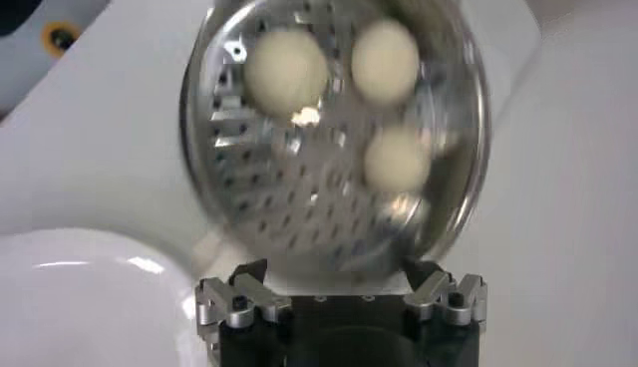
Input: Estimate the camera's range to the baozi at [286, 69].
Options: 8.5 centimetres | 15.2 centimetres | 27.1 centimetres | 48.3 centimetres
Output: 27.1 centimetres
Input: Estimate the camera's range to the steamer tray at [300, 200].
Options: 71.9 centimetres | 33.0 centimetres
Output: 33.0 centimetres
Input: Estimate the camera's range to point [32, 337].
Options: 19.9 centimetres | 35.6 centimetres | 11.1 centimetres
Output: 35.6 centimetres
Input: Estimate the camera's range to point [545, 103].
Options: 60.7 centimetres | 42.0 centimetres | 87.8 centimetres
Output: 60.7 centimetres
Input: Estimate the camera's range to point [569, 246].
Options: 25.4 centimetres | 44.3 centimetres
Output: 44.3 centimetres
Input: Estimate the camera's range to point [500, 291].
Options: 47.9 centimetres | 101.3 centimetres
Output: 47.9 centimetres
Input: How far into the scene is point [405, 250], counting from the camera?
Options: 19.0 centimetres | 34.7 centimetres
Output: 34.7 centimetres
